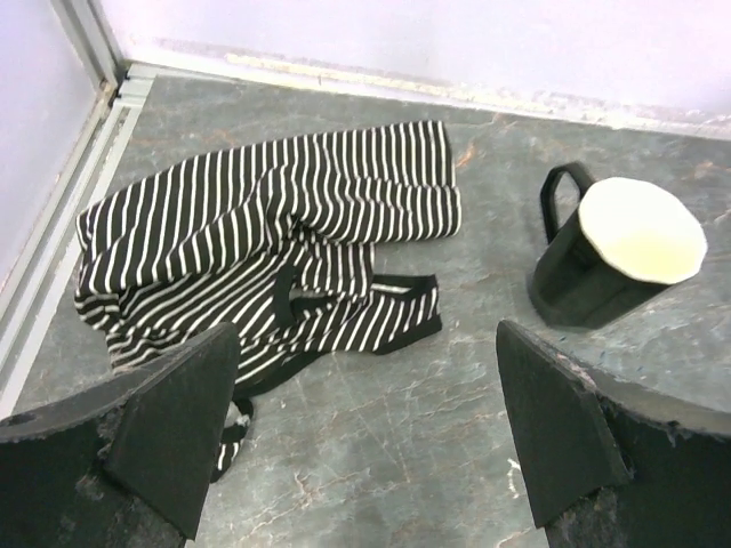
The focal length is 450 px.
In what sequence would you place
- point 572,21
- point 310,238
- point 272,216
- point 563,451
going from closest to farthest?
point 563,451
point 272,216
point 310,238
point 572,21

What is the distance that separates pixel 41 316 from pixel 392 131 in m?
0.340

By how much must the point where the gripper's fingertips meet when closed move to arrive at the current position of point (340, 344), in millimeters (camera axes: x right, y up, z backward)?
(-21, -33, -178)

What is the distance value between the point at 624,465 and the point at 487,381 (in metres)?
0.279

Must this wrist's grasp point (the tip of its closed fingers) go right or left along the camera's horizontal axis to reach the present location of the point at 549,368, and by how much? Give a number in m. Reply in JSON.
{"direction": "right", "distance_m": 0.044}

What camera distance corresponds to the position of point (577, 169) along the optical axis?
0.324m

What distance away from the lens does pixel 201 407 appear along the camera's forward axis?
0.116m

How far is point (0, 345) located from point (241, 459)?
0.199 meters

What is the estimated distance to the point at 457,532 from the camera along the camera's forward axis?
291 millimetres

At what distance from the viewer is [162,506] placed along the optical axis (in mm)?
94

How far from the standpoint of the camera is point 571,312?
0.333m

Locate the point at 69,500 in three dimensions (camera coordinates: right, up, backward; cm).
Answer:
(-4.5, -3.4, -6.5)

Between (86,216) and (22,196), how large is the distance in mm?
126

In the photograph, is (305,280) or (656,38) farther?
(656,38)

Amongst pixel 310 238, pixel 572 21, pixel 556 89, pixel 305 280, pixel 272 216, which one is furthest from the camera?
pixel 556 89

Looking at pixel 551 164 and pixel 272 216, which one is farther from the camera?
pixel 551 164

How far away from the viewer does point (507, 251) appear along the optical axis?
0.407 meters

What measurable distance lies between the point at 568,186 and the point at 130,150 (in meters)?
0.434

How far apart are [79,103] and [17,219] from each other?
0.150 m

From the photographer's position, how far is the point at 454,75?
0.483 metres

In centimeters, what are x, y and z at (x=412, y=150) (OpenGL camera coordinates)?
(3.9, 11.8, -42.8)

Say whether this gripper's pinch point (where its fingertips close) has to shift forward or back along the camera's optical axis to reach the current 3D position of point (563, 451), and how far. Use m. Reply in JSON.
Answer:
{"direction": "back", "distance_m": 0.052}

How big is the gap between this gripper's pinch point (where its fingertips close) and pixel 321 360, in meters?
0.199

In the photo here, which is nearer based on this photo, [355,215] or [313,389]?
[313,389]

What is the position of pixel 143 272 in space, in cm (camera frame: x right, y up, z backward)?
(-14.7, 0.1, -28.5)

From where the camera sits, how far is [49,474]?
0.202ft

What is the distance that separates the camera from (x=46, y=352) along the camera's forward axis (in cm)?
32.1
